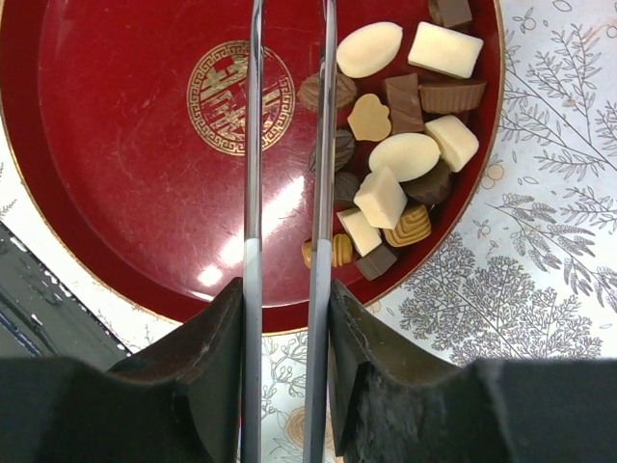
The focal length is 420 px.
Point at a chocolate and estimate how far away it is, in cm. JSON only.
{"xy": [400, 86], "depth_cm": 23.7}
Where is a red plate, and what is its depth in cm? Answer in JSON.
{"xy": [121, 71], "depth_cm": 27.1}
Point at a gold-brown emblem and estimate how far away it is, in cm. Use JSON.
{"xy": [218, 86], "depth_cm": 26.5}
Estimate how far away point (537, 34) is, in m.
0.239
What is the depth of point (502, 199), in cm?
26.1
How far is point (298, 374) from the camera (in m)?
0.305
